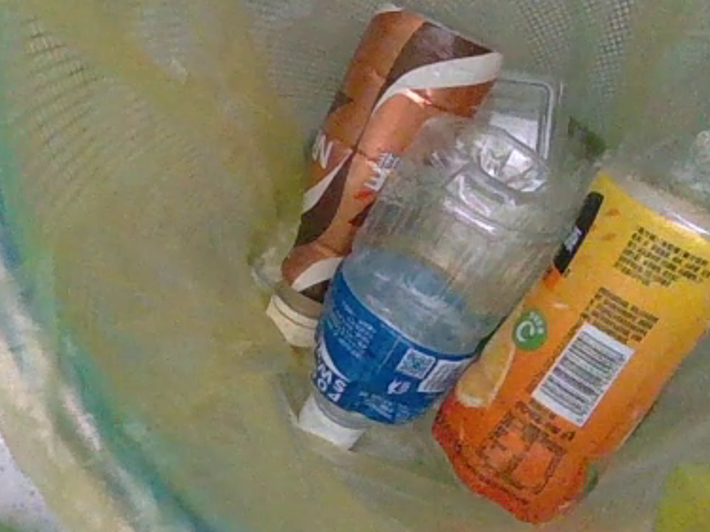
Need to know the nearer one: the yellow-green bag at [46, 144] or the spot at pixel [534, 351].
yellow-green bag at [46, 144]
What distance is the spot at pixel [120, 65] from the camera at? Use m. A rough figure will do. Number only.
0.17
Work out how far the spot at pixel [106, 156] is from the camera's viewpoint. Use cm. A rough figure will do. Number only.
16
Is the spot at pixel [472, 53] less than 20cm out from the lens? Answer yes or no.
No
